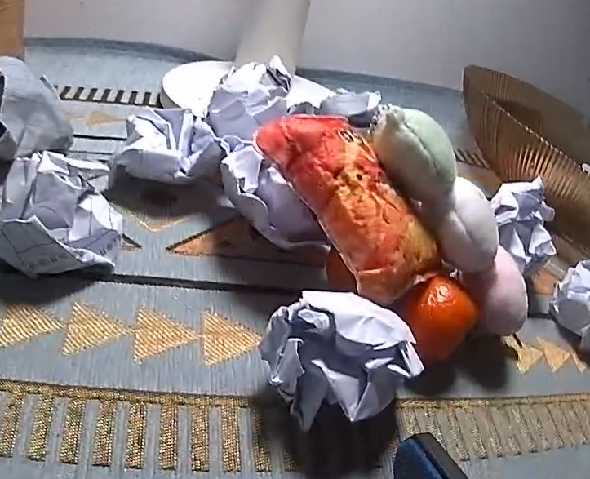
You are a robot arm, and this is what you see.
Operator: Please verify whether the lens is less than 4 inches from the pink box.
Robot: no pink box in this image
Operator: Find the red-orange snack bag. Give the pixel, then the depth in inches.
Robot: column 362, row 204, 7.3 inches
